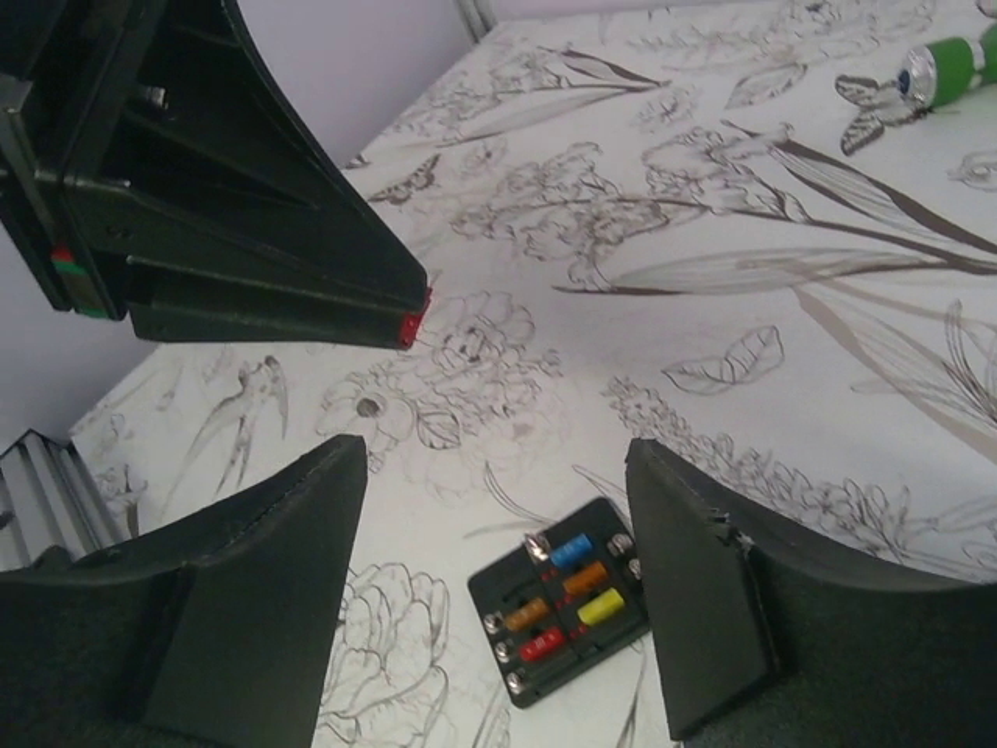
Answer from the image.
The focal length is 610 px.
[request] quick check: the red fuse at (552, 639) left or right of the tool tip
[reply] right
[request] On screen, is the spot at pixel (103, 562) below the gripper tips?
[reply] yes
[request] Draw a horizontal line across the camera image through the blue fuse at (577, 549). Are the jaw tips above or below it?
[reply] above
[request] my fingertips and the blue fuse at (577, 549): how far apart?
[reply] 14.9 cm
